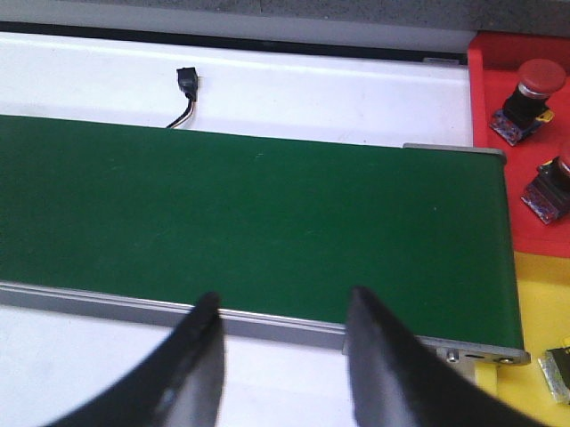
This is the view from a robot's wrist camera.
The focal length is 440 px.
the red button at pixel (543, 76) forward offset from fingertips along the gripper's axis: 29.3 cm.
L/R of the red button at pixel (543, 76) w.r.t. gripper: Right.
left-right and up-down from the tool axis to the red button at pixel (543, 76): Right: 21.7 cm; up: 4.0 cm.
